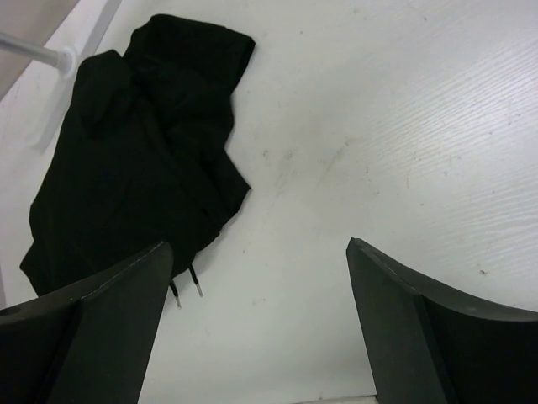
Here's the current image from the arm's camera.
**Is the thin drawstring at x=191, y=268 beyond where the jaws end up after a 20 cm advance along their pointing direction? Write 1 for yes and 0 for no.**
0

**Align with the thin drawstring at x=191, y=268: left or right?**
Left

